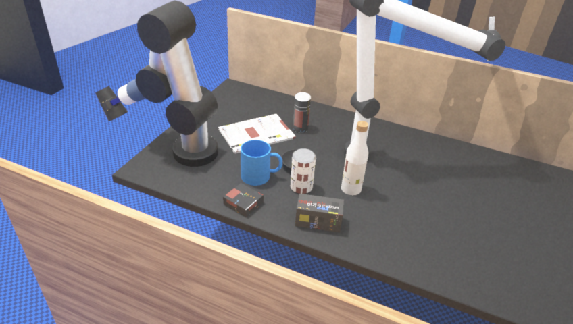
> Is it the cup at pixel (113, 111) or the spot at (211, 229) that's closer to the camera?
The cup at pixel (113, 111).
> Can you tell how far the book at pixel (256, 130) is from the camera, in feet? A rough figure will do. Spell it out.
Five feet.
> Which has the larger distance to the camera, the can at pixel (301, 112) or the spot at (559, 243)?
The can at pixel (301, 112).
> distance camera the spot at (335, 166)
Answer in feet. A rough figure will do. Spell it out.
Five feet.
> what depth is the box at pixel (319, 212) at
Answer in feet. A rough figure will do. Spell it out.
Four feet.
> What is the Euclidean distance between the cup at pixel (113, 111) and the spot at (498, 50), in feet? A rough figure will do. Spell it out.
Four feet.
> Guess how far the spot at (488, 248) is from the lens. Answer in feet. A rough figure will do. Spell it out.
Four feet.
> At what distance from the camera does the spot at (468, 235) appear, in feet? A rough figure will do. Spell it out.
Four feet.
